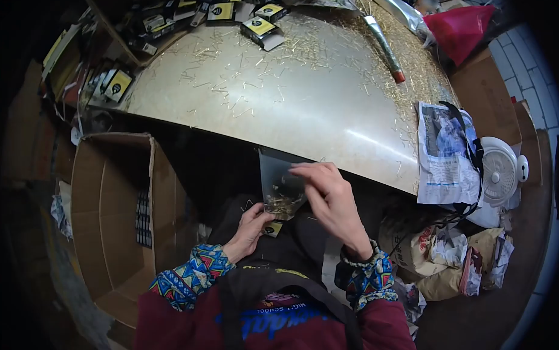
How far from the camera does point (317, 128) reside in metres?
0.342

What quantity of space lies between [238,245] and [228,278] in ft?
0.292

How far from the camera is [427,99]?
398mm

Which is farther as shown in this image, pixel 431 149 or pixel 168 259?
pixel 168 259

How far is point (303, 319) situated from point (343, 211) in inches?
6.51

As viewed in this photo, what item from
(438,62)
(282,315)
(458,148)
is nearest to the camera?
(282,315)

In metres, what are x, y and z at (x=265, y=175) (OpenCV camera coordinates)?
(-0.029, 0.001, 0.382)

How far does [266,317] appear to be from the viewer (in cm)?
19.4

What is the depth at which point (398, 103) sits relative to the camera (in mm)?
377

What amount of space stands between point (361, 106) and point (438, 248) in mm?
867

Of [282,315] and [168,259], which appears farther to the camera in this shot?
[168,259]

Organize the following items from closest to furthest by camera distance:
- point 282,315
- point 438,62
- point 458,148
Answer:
point 282,315 → point 458,148 → point 438,62

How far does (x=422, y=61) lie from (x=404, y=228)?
2.391ft

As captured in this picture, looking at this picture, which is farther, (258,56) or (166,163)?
(166,163)

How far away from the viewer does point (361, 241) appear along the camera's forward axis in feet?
0.793

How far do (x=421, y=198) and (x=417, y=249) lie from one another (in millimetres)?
442

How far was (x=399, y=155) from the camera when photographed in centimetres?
36.7

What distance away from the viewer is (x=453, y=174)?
318 millimetres

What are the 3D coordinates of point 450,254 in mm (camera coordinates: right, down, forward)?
(892, 412, 592)

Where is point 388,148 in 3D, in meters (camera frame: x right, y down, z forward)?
(0.244, -0.061, 0.364)

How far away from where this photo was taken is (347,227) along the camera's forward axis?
0.773 ft

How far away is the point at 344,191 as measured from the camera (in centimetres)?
23.7

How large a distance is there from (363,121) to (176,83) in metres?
0.403
